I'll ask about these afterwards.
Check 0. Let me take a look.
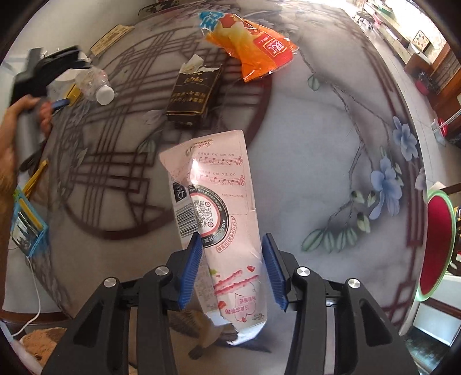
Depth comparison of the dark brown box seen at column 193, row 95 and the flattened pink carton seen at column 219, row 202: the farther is the dark brown box.
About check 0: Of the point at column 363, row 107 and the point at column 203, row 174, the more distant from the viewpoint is the point at column 363, row 107.
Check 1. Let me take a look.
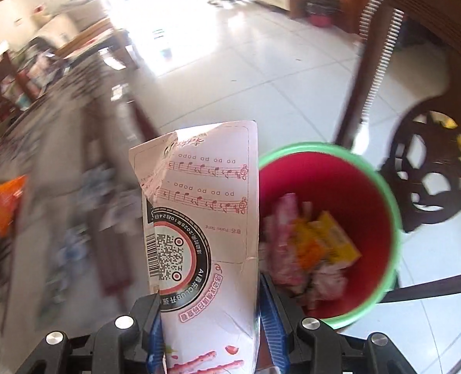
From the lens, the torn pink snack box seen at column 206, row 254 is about 9.7 cm away.
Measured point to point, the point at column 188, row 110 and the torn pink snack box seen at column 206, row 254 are 145.4 cm apart.
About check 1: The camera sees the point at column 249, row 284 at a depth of 9.8 cm.
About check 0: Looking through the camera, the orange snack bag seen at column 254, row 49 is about 15.3 cm away.
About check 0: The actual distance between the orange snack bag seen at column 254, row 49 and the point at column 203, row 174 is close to 16.6 cm.
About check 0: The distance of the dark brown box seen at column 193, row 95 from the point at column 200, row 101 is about 1.1 cm.
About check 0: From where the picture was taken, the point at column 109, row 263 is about 17.0 cm away.
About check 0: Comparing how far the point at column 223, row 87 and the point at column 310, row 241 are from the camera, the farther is the point at column 223, row 87.
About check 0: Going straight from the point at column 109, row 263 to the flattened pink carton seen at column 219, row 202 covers 17.7 cm.
